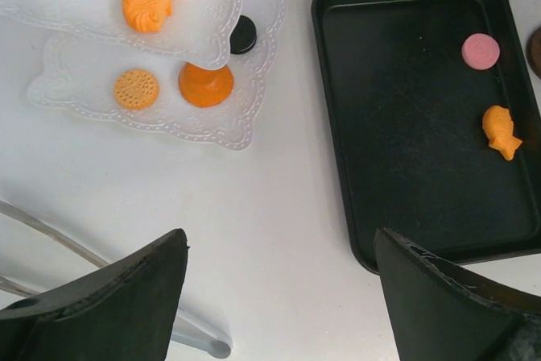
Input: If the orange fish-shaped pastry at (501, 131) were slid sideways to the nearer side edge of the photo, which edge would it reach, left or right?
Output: right
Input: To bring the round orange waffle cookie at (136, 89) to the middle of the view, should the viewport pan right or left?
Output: left
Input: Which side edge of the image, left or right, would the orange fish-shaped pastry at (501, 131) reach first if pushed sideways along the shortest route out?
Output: right
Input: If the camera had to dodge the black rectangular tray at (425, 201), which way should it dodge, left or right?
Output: left
